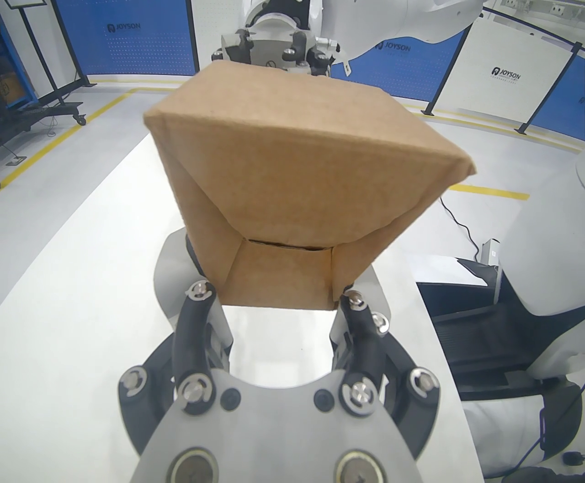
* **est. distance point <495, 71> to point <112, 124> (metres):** 4.33
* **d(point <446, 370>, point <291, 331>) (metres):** 0.21
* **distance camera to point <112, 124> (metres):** 1.91
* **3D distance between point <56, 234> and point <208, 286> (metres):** 0.41
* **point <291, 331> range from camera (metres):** 0.28
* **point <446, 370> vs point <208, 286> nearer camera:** point <208, 286>
